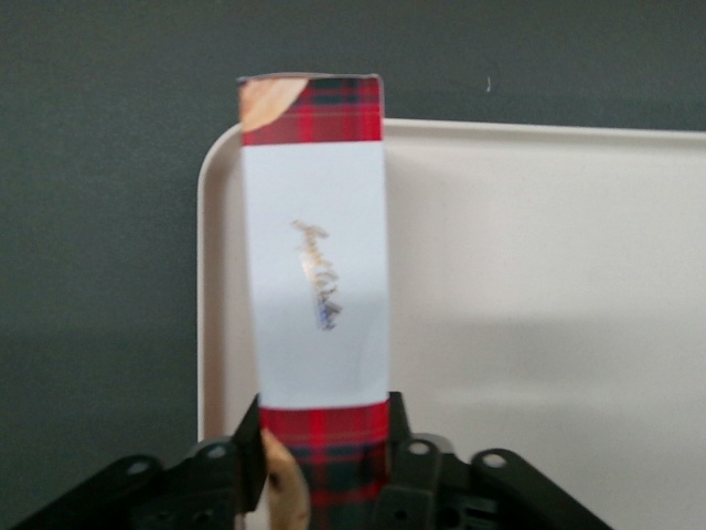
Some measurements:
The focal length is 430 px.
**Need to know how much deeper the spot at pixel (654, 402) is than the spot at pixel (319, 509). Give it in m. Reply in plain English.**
0.087 meters farther.

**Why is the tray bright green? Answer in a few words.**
It isn't; the tray is cream.

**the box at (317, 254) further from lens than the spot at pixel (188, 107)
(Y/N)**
N

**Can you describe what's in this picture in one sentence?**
A black gripper holds a narrow package with a white middle and red plaid ends over a cream tray on a dark grey surface.

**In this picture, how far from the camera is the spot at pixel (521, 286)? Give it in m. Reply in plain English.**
Looks like 0.204 meters.

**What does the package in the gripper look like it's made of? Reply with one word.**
Cardboard

